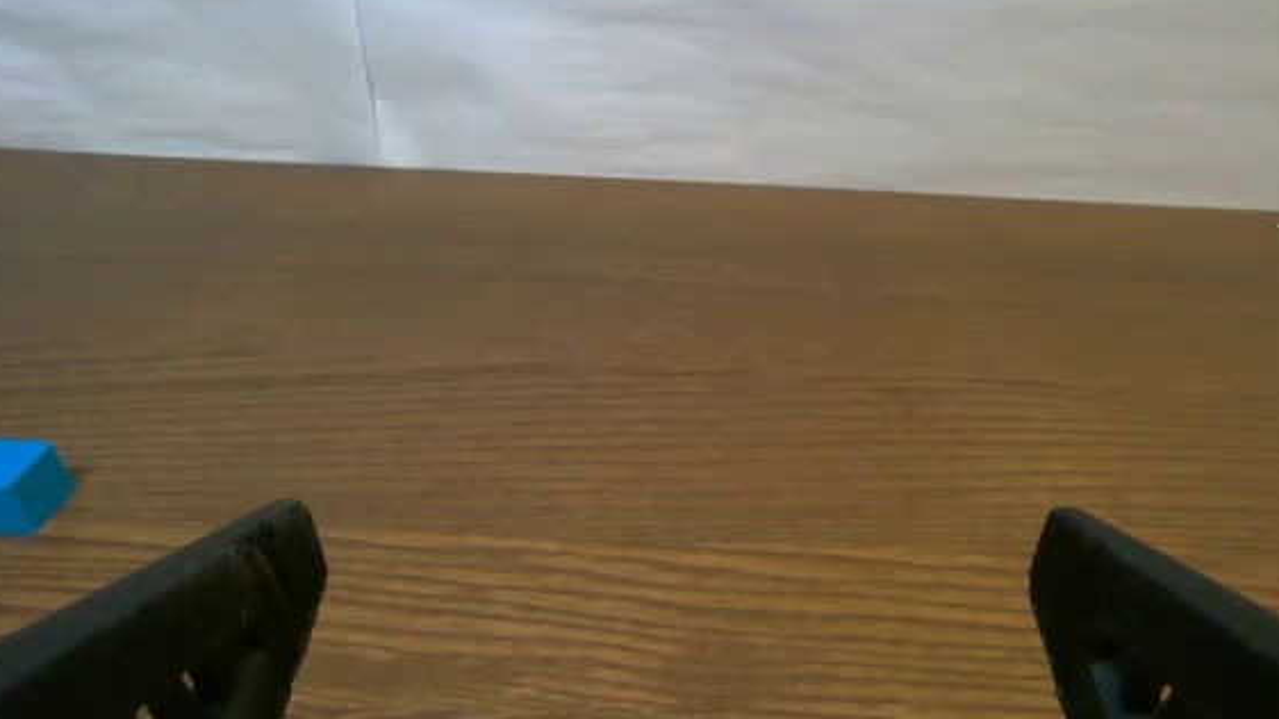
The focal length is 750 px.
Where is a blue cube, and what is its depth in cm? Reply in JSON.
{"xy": [5, 483], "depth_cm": 28.9}
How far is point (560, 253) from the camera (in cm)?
52.8
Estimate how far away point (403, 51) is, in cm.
58.3
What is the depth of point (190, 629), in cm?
7.4
